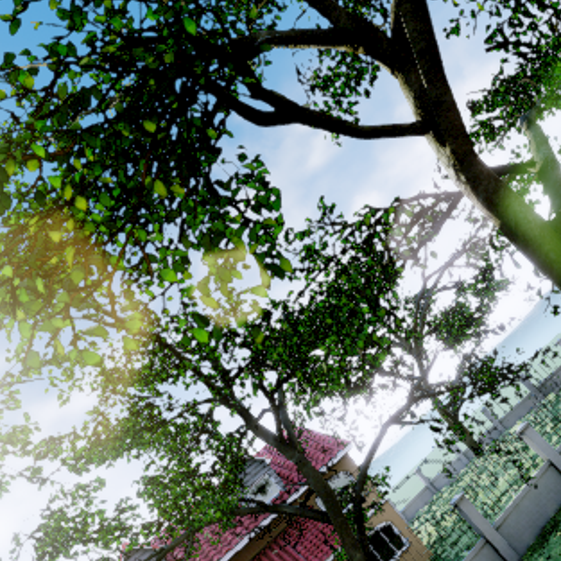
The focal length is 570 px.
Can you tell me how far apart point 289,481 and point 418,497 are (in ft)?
66.5

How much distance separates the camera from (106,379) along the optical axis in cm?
1206

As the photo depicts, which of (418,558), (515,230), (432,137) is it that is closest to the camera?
(515,230)

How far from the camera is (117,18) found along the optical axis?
13.3 ft

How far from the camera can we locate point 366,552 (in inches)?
584

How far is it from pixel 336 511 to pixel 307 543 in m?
11.6

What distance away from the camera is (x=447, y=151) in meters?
5.87

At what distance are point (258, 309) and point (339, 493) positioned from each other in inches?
579

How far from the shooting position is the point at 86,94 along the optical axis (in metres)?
4.72

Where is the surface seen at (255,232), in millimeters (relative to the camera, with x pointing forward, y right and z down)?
(4363, -171, -377)

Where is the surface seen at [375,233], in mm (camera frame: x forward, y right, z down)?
(8784, 1506, -740)

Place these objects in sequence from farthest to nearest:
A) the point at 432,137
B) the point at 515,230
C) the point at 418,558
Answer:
the point at 418,558
the point at 432,137
the point at 515,230

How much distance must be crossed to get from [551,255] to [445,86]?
1988 millimetres

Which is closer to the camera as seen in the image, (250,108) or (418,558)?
(250,108)

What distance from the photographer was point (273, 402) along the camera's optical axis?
1601 centimetres

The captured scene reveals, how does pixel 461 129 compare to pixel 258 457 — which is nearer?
pixel 461 129

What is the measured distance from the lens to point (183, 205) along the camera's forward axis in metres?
4.23

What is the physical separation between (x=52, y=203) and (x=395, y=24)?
21.1ft

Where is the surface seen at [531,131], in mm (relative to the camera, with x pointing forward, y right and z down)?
(7539, 3450, -2045)

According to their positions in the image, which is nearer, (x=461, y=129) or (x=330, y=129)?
(x=461, y=129)

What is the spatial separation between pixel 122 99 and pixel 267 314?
2.61 metres

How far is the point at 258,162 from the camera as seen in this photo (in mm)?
5343

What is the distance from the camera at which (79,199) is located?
407 cm
